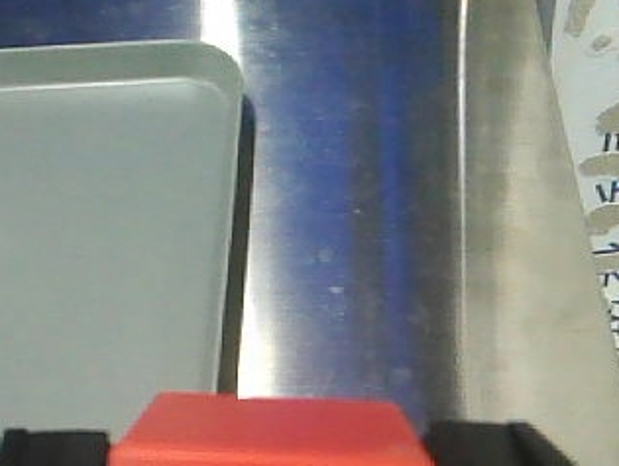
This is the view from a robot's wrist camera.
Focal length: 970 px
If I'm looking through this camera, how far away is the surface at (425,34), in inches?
About 18.0 inches from the camera.

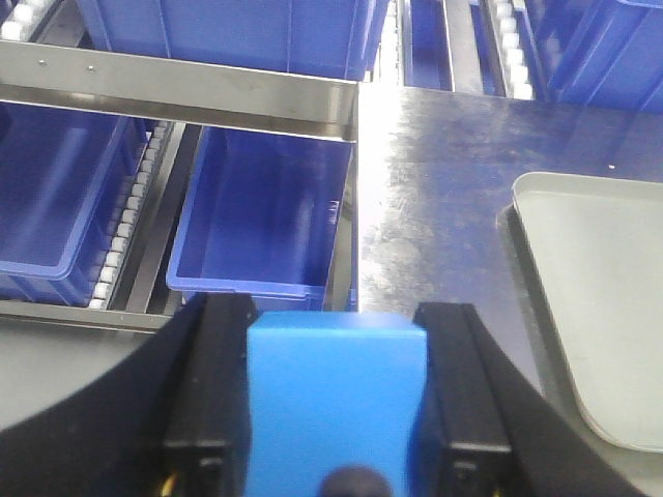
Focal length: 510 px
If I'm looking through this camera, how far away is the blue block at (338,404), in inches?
About 3.6 inches from the camera.

